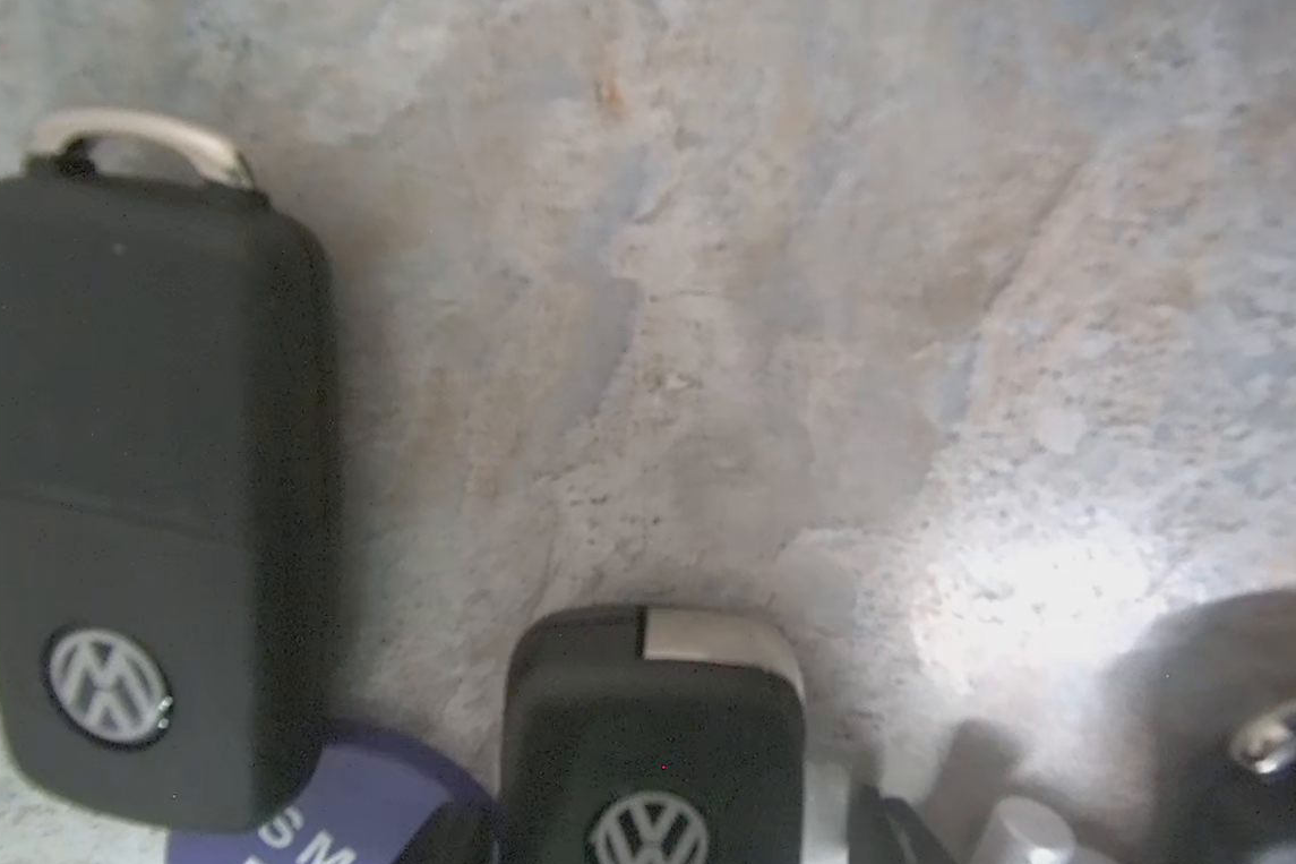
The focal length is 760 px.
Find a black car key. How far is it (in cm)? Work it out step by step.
Position in the image: (145, 382)
Edge pixels: (138, 113), (156, 824)
Apparent size = sqrt((156 - 138)**2 + (824 - 113)**2) = 711 px
Physical size ~ 6.6 cm
Distance from the camera = focal length * physical size / apparent size = 760 * 6.6 / 711 = 7.1 cm
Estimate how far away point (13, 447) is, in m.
0.070
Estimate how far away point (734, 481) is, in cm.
8.3
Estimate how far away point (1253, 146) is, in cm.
7.2
